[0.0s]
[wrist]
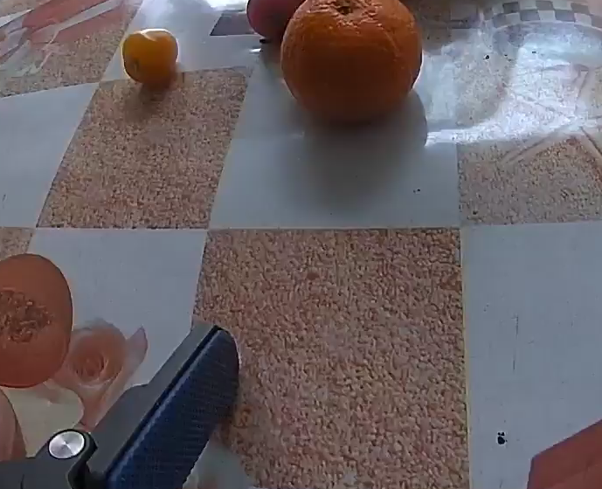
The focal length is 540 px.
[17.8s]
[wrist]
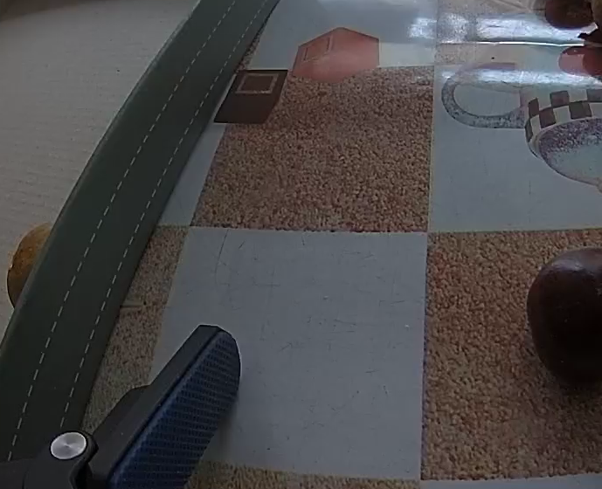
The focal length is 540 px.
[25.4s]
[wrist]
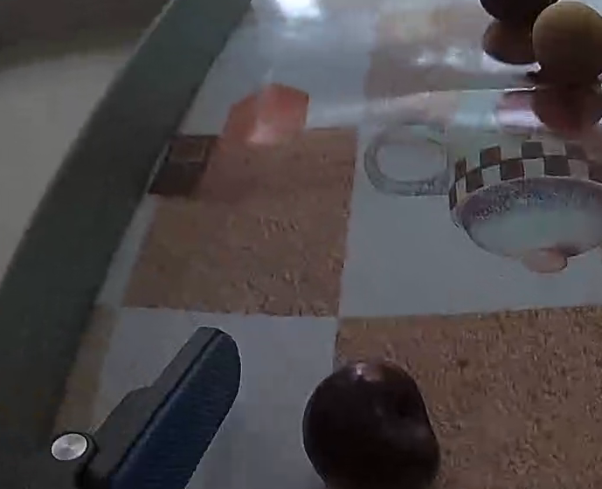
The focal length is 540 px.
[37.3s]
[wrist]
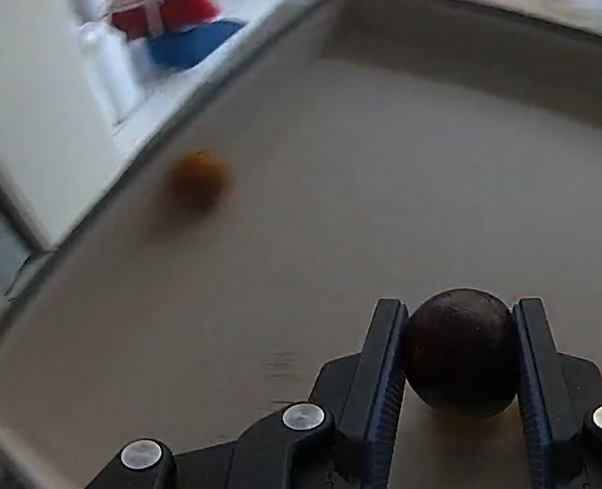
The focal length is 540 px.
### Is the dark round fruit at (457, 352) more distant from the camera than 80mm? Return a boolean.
true

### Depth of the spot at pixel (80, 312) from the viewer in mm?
192mm

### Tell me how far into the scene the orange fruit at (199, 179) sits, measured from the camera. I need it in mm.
217mm

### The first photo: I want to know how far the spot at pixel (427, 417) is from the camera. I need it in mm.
108mm

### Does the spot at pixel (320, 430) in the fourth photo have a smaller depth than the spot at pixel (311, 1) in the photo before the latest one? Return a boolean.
true

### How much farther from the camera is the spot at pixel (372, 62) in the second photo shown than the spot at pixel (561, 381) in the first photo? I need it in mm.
69mm

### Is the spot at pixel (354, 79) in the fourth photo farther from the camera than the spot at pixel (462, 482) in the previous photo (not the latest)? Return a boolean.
true

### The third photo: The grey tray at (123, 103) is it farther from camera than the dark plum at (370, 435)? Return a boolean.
true

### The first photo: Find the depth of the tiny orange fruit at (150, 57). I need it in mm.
170mm

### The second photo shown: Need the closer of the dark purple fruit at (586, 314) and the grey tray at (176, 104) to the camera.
the dark purple fruit

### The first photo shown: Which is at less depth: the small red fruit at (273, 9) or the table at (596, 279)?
the table

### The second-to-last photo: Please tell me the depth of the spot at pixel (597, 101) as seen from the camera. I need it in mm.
141mm

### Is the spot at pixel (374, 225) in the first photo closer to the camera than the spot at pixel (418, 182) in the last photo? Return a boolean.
true

